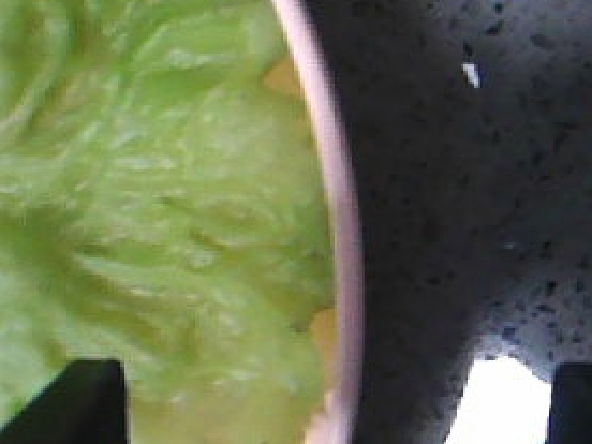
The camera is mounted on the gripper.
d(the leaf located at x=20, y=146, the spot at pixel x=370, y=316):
6.4 cm.
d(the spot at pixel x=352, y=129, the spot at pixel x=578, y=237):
4.0 cm.
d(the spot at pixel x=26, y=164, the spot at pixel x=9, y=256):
1.5 cm.
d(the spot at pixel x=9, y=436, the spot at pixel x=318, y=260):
6.5 cm.
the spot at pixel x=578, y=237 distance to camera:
15.6 cm.
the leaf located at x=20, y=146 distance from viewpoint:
17.7 cm.
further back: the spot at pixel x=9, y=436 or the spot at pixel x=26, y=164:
The spot at pixel x=26, y=164.
